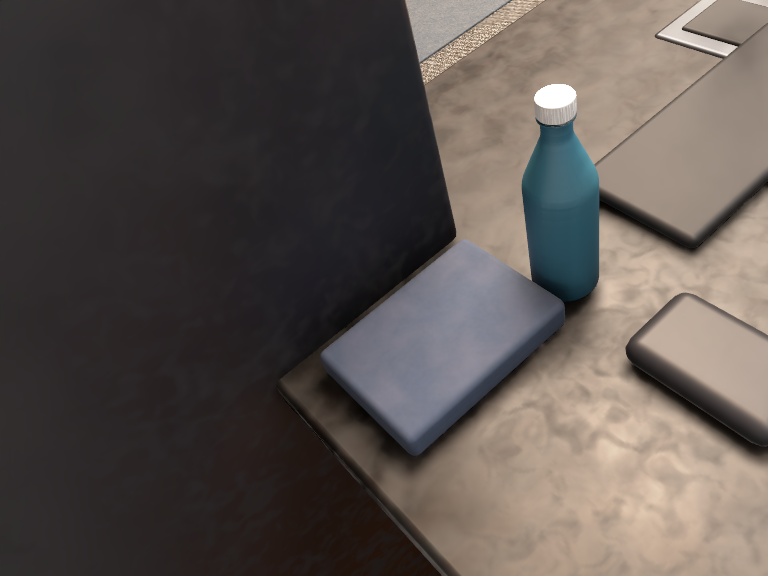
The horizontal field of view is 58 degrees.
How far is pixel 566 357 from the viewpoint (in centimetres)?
63.9

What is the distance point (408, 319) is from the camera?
2.186 ft

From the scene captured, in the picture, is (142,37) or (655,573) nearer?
(142,37)

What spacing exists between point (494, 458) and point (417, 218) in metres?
0.255

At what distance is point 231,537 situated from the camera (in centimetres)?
78.4

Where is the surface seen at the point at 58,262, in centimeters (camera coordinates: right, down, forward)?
(-23.0, -1.8, 48.7)

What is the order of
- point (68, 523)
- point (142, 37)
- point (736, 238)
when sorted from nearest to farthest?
point (142, 37) < point (68, 523) < point (736, 238)

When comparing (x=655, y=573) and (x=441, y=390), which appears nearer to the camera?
(x=655, y=573)

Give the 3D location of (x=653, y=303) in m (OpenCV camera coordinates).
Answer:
(0.256, 0.015, 0.655)

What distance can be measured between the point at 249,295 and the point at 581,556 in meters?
0.347

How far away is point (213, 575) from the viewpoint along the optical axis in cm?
79.9

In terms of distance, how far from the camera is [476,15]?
2463 millimetres

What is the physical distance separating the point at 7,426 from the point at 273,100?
1.056 feet

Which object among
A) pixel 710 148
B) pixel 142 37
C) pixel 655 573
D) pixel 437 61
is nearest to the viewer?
pixel 142 37

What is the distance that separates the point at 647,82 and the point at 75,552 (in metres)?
0.827

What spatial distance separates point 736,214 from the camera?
0.700 metres

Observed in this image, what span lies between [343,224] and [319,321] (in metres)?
0.108

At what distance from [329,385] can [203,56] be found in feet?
1.098

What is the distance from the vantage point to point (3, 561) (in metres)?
0.591

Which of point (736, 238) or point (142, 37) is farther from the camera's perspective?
point (736, 238)

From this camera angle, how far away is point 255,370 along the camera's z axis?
0.671 m

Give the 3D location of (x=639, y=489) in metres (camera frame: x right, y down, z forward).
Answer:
(0.202, 0.160, 0.547)

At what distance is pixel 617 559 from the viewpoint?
0.518 metres
